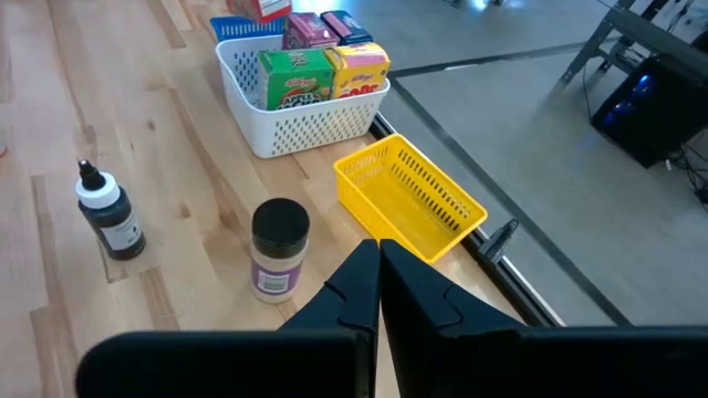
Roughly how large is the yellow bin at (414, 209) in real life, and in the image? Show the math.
True span ~ 16.1 cm
Edge pixels: (352, 154), (453, 245)
Span in the image = sqrt((453 - 352)**2 + (245 - 154)**2) = 136 px
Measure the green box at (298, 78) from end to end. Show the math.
True span ~ 7.9 cm
Edge pixels: (259, 81), (332, 77)
Span in the image = sqrt((332 - 259)**2 + (81 - 77)**2) = 73 px
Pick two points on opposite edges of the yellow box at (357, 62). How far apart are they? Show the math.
True span ~ 5.5 cm
Edge pixels: (355, 45), (363, 93)
Span in the image = sqrt((363 - 355)**2 + (93 - 45)**2) = 49 px
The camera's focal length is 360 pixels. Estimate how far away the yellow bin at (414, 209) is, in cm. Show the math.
Distance = focal length * true span / span in the image = 360 * 16.1 / 136 = 42.6 cm
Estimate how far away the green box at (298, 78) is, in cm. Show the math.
Distance = focal length * true span / span in the image = 360 * 7.9 / 73 = 39.0 cm
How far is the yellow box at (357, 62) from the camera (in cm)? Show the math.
Distance = focal length * true span / span in the image = 360 * 5.5 / 49 = 40.4 cm
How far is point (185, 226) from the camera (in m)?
0.379
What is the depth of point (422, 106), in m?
2.081
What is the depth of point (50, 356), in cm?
28.4
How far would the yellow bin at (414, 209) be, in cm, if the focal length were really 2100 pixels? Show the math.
Distance = focal length * true span / span in the image = 2100 * 16.1 / 136 = 248.6 cm
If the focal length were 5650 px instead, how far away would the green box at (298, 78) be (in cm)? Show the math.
Distance = focal length * true span / span in the image = 5650 * 7.9 / 73 = 611.4 cm
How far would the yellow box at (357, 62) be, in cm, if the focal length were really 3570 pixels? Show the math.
Distance = focal length * true span / span in the image = 3570 * 5.5 / 49 = 400.7 cm
